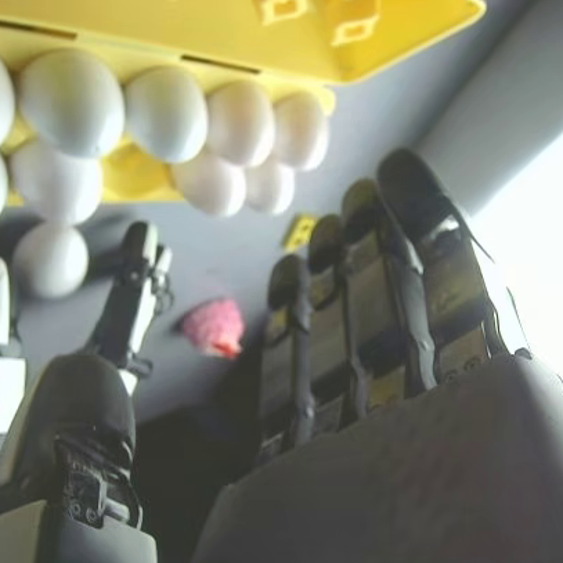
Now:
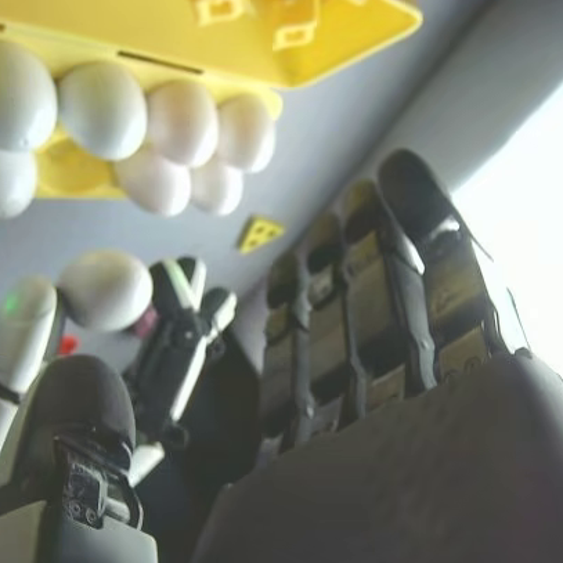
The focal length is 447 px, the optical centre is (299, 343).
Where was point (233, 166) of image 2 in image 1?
[286, 165]
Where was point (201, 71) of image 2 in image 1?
[258, 71]
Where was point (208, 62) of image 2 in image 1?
[265, 62]
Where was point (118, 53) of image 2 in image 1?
[181, 57]
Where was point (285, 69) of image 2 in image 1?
[339, 65]
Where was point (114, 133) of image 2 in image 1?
[177, 136]
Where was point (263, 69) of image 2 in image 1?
[318, 66]
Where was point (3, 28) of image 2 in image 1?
[75, 36]
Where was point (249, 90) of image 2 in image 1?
[304, 88]
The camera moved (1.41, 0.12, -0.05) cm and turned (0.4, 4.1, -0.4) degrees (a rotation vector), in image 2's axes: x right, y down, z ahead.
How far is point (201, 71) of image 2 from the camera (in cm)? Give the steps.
In image 1: (258, 71)
Lens distortion: small
Corrected for the turn = (258, 71) rotated by (-0.4, -4.1, 0.4) degrees = (228, 72)
Shift in x = 228 - 201 = 27 px
Pixels from centre = 228 - 299 = -71 px
Depth = (focal length · move right - pixels from centre · move ahead) / shift = (447 · 1.41 - (-71) · (-0.05)) / 27 = (630.27 - 3.55) / 27 = 626.72 / 27 = 23.2 cm
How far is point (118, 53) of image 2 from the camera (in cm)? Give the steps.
In image 1: (181, 57)
Lens distortion: small
Corrected for the turn = (181, 57) rotated by (-0.4, -4.1, 0.4) degrees = (149, 54)
Shift in x = 149 - 118 = 31 px
Pixels from centre = 149 - 299 = -150 px
Depth = (focal length · move right - pixels from centre · move ahead) / shift = (447 · 1.41 - (-150) · (-0.05)) / 31 = (630.27 - 7.5) / 31 = 622.77 / 31 = 20.1 cm
